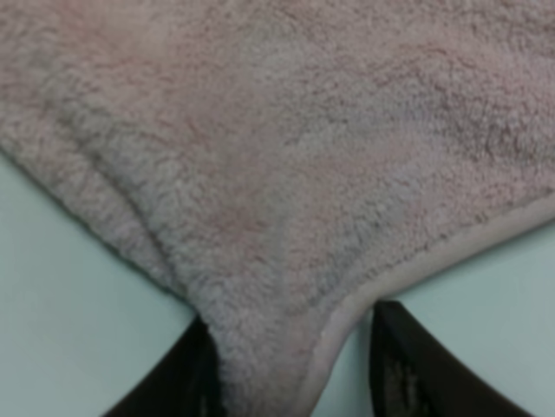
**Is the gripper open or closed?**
The gripper is partly open, with material bunched between its fingers.

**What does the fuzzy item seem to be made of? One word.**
Fabric

**Say the depth of the towel near (303, 130).**
4.5 inches

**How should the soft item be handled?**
Grip it firmly by its edge and move it slowly so that it doesn't slip or bunch up further.

**How far off is the towel near (303, 130) from the point at (49, 284)?**
2.5 inches

